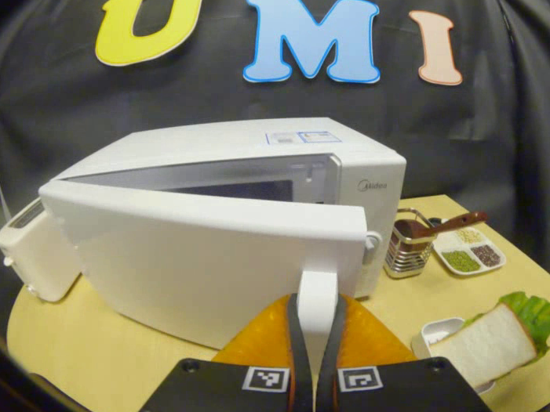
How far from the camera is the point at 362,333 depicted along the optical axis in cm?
9.1

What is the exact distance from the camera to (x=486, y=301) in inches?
12.16

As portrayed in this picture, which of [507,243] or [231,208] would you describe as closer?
[231,208]

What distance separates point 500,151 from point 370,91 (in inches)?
21.60

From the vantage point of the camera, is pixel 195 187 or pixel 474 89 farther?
pixel 474 89

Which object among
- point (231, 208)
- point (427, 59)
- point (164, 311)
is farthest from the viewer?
point (427, 59)

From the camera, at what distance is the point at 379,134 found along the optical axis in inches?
23.61

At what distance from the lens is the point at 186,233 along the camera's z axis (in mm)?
144

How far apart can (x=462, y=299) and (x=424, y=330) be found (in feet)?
0.493

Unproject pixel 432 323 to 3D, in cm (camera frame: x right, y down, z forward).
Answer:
(20.4, 18.7, 25.6)

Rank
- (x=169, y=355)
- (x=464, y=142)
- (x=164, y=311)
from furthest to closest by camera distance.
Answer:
(x=464, y=142), (x=169, y=355), (x=164, y=311)

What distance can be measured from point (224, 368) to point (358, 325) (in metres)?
0.064

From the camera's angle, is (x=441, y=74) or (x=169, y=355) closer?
(x=169, y=355)

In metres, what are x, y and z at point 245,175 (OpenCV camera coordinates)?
(-0.031, -0.035, 0.257)

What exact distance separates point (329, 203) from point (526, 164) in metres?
0.838

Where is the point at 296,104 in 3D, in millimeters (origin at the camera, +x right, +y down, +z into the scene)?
(47, -277, 558)

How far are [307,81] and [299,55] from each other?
0.081 m

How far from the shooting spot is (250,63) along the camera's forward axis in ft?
1.639

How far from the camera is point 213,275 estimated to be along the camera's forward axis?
0.159 metres

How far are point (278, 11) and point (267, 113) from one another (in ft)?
1.015

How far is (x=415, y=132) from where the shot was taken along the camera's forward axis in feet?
1.952

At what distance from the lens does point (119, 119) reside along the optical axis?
50.1 cm

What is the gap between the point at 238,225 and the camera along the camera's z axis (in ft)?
0.439
